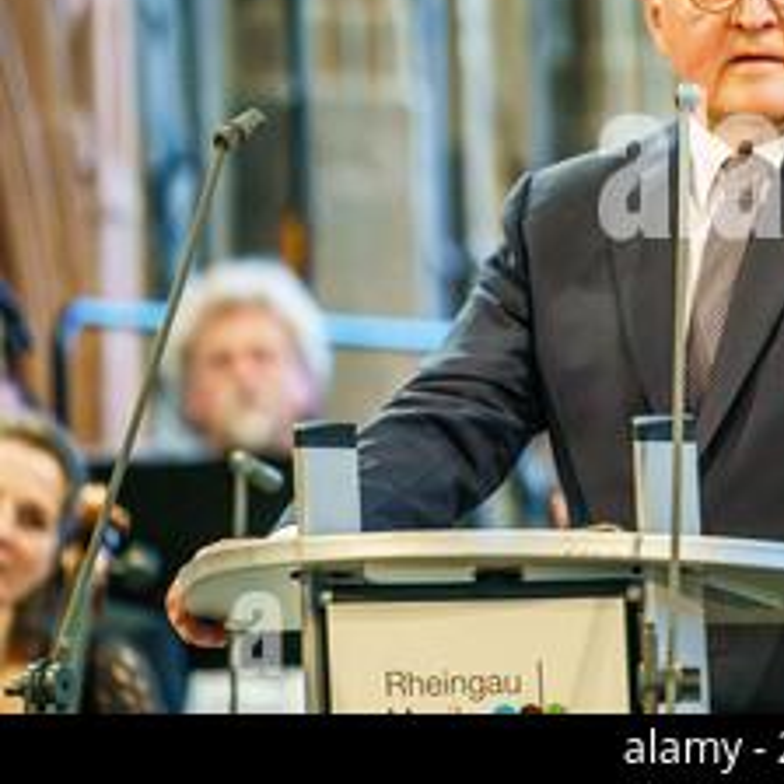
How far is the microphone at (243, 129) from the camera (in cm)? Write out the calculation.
Edge pixels: (214, 147), (262, 109)
Physical size across the view ≈ 6.2 cm
Apparent size = sqrt((262 - 214)^2 + (147 - 109)^2) = 61 px
Focal length ≈ 8760 px
Depth = focal length * physical size / apparent size = 8760 * 6.2 / 61 = 890.4 cm
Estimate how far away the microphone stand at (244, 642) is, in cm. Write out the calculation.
Edge pixels: (238, 449), (238, 711)
Physical size across the view ≈ 36.1 cm
Apparent size = 711 - 449 = 262 px
Depth = focal length * physical size / apparent size = 8760 * 36.1 / 262 = 1207.0 cm
